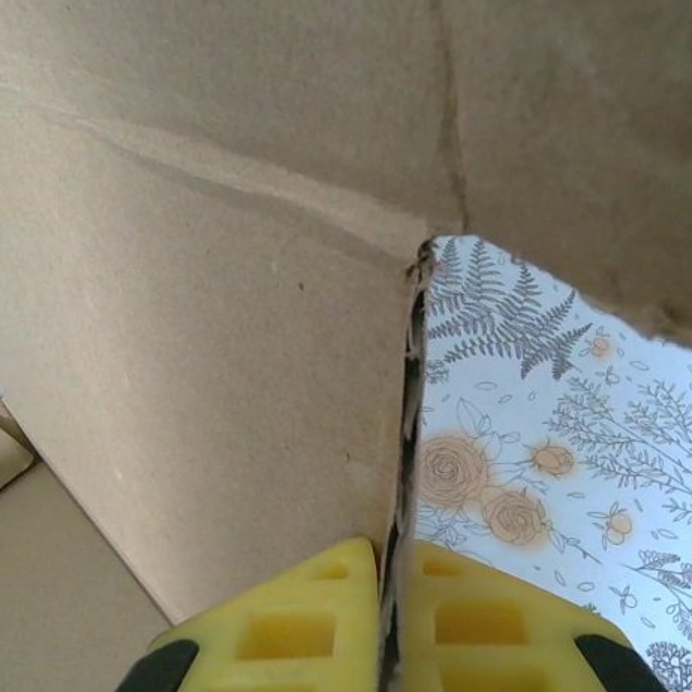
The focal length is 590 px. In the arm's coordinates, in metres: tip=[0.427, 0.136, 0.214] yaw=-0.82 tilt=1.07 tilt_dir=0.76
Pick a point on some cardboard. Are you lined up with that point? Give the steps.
Cardboard: at (181, 192)
Where the gripper would land if lowered straight down: (384, 571)
Offset right in the picture: about -0.031 m
Offset up in the picture: about 0.051 m
Picture right, in the arm's axes = (cos(yaw), sin(yaw)) = (cos(-0.82), sin(-0.82)) = (0.682, -0.731)
Picture up, in the arm's axes = (-sin(yaw), cos(yaw)) = (0.731, 0.682)
Move = offset right * picture right + offset up * picture up = -0.031 * (0.682, -0.731) + 0.051 * (0.731, 0.682) = (0.016, 0.057) m
Target = tip + move = (0.427, 0.136) + (0.016, 0.057) = (0.443, 0.193) m
Distance to move = sqrt(0.016^2 + 0.057^2) = 0.059 m
Lined up (within 0.02 m)? 0.059 >= 0.02, so no
